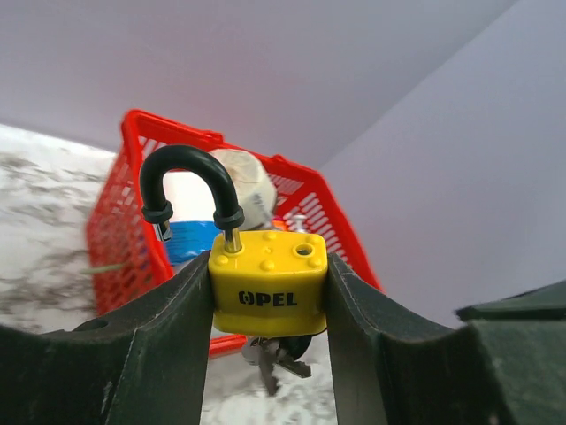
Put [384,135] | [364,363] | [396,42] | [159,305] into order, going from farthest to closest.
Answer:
[384,135] → [396,42] → [159,305] → [364,363]

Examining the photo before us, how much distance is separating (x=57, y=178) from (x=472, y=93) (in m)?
0.896

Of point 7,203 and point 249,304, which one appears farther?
point 7,203

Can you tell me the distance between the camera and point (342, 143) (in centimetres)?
101.3

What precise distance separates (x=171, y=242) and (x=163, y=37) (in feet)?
1.174

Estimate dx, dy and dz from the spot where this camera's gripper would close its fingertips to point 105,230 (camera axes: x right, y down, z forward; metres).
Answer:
(-0.244, 0.001, 0.331)

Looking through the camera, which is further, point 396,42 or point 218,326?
point 396,42

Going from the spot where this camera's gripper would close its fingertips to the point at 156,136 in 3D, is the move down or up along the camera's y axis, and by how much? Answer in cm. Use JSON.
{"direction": "up", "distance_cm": 13.0}

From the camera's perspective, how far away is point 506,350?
3.3cm

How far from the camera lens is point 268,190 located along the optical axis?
1.822ft

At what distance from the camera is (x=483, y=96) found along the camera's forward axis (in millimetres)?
801

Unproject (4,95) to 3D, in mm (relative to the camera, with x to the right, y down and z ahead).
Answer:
(-439, -190, 536)

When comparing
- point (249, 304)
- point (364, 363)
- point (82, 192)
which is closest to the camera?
point (364, 363)

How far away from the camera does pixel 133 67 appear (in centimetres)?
57.7

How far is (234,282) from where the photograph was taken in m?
0.122

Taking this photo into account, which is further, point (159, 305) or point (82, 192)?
point (82, 192)

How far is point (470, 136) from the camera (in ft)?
2.662

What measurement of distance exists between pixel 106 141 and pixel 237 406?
55.5cm

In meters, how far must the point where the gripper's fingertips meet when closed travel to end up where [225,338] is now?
0.221

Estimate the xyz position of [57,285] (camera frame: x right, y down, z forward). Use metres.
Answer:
(-0.325, 0.098, 0.489)

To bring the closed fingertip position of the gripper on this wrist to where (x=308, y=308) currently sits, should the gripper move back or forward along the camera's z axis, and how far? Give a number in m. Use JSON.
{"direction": "back", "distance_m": 0.018}

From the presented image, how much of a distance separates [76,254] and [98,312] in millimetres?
105

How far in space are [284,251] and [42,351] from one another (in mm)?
91

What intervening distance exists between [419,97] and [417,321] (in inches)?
37.15

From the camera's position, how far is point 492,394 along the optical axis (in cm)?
3.3

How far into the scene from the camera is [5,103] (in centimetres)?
54.8

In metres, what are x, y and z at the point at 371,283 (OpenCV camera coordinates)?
(0.163, 0.127, 0.654)
